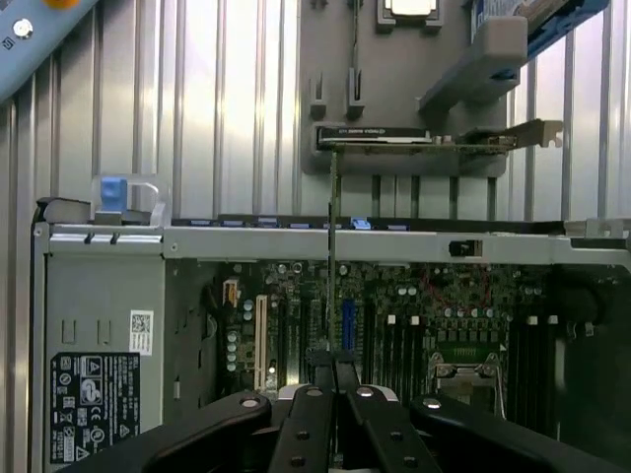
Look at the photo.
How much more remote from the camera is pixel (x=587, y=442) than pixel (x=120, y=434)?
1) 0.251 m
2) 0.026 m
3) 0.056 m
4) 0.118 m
4
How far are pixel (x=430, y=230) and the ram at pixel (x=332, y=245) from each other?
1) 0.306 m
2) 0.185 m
2
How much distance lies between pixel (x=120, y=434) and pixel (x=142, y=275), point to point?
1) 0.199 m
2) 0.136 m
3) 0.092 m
3
